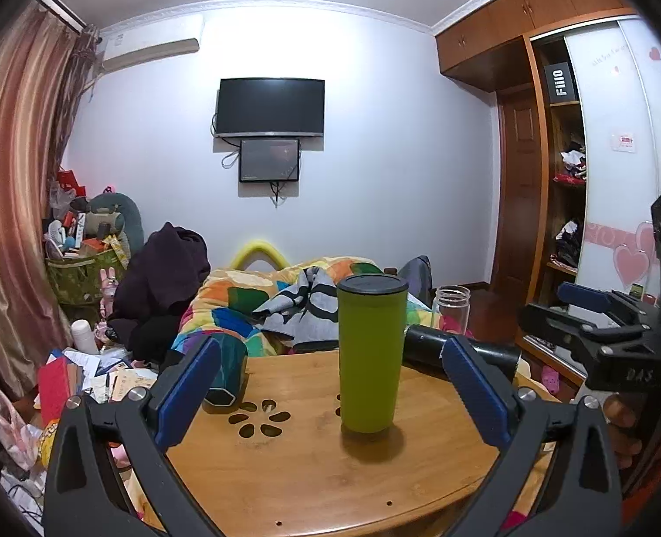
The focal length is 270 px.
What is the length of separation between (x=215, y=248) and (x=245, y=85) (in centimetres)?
117.8

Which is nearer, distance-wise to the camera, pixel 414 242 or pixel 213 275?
pixel 213 275

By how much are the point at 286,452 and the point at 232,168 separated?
178.4 cm

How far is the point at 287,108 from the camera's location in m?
1.579

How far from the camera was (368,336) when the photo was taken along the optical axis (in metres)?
0.225

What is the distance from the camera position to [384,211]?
2014mm

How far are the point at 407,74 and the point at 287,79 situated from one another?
1.017m

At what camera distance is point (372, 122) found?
5.888 feet

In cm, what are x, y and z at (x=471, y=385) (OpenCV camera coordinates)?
(5.2, 4.4, 8.2)

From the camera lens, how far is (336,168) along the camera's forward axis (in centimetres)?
183.6

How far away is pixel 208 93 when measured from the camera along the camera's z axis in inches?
57.12

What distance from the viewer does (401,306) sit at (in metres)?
0.226

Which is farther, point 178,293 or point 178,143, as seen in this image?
point 178,143

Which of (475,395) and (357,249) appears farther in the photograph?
(357,249)

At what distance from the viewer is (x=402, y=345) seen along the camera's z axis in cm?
24.4

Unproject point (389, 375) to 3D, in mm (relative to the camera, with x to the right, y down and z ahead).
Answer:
(56, 102, 238)

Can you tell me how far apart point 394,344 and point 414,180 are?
2031mm
